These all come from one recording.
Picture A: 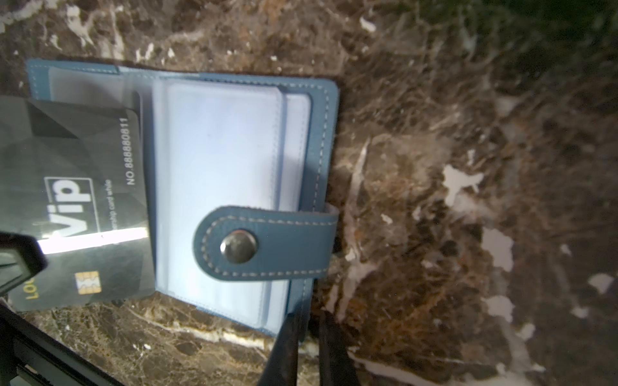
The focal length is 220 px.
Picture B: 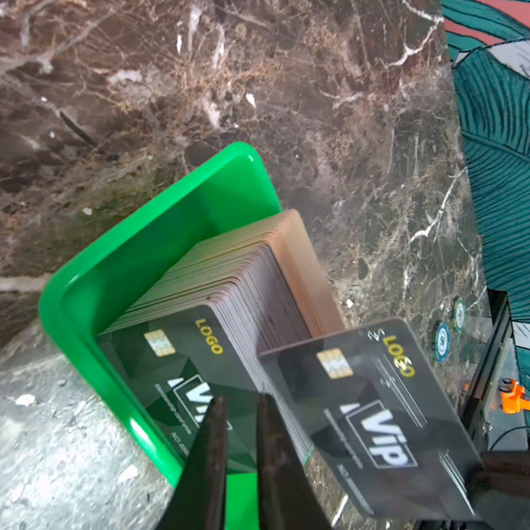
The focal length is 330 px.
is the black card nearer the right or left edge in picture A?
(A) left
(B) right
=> A
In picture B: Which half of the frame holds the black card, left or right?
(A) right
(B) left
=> A
